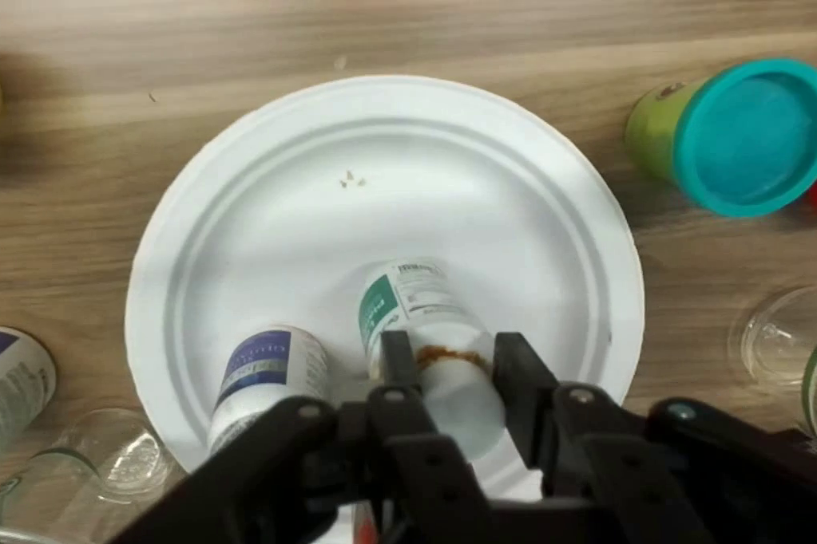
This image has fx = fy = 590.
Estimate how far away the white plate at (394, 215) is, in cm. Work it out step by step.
Physical size ≈ 20.2 cm
Edges: (127, 297), (622, 217)
Size in pixels = sqrt((622 - 127)^2 + (297 - 217)^2) = 501 px
Depth = focal length * physical size / size in pixels = 590 * 20.2 / 501 = 23.8 cm
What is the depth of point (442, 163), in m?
0.239
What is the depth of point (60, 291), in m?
0.259
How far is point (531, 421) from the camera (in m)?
0.138
